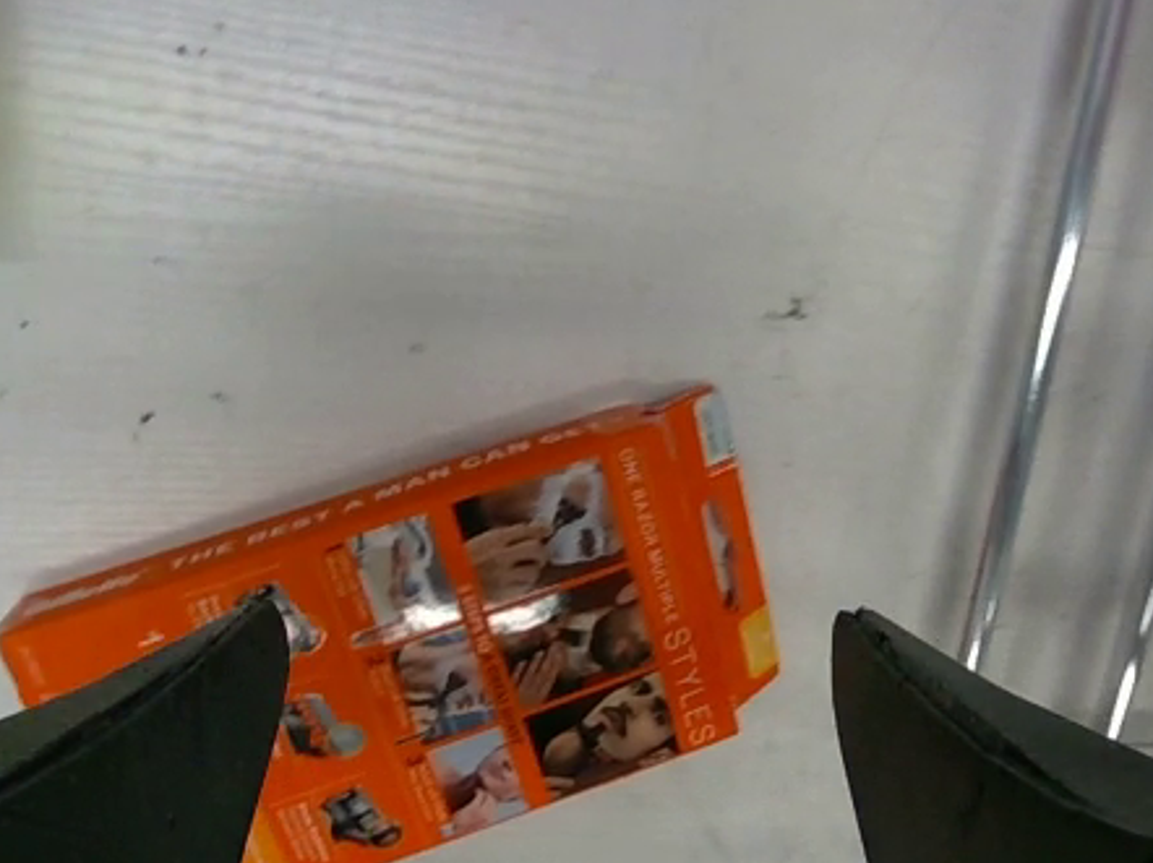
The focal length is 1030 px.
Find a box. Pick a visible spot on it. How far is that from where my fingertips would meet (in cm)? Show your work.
Where the fingertips would meet: at (562, 625), depth ≈ 14.9 cm
Box: at (530, 619), depth ≈ 27.5 cm
Ahead = object depth − fingertip depth = 27.5 − 14.9 = 12.6 cm
Right of the fingertips ≈ -1.3 cm
Down from the fingertips ≈ 1.3 cm
Total distance = √(ahead² + right² + down²) = √(12.6² + (-1.3)² + 1.3²) = 12.7 cm
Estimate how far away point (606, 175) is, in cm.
27.3
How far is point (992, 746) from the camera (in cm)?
9.2
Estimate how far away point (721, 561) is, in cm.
29.5
